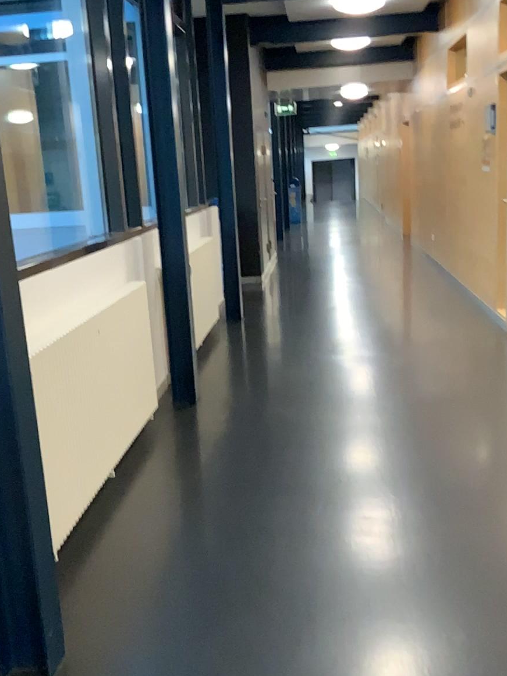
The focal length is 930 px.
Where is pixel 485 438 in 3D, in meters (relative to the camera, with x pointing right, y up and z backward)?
(1.17, -0.51, -4.71)

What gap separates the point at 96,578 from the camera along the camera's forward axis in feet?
10.9

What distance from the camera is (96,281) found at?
166 inches

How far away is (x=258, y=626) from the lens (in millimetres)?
2915

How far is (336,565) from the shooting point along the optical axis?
335 cm

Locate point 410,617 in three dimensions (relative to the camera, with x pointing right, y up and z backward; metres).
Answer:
(0.50, -0.89, -2.92)

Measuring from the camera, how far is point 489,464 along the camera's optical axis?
170 inches

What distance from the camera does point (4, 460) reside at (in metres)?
2.59

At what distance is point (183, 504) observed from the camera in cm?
404

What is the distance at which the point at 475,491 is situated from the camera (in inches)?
157

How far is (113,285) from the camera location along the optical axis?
14.6ft
